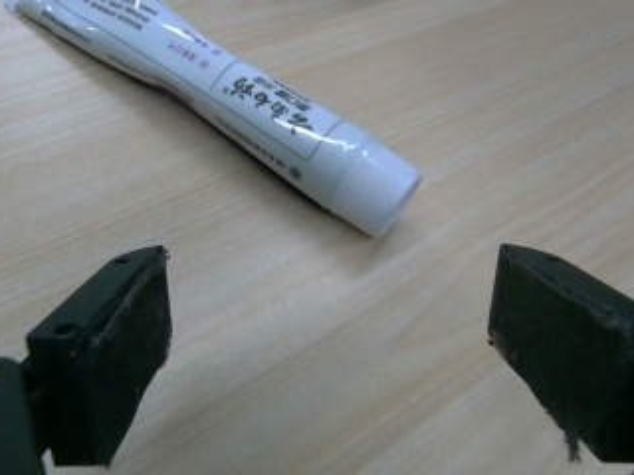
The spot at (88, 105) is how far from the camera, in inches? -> About 6.6 inches.
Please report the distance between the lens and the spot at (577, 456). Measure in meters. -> About 0.129 meters.
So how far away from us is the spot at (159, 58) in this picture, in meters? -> About 0.156 meters.
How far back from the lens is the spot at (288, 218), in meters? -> About 0.155 meters.
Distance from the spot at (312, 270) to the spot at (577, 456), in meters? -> About 0.096 meters.
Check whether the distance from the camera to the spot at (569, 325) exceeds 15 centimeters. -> Nope.
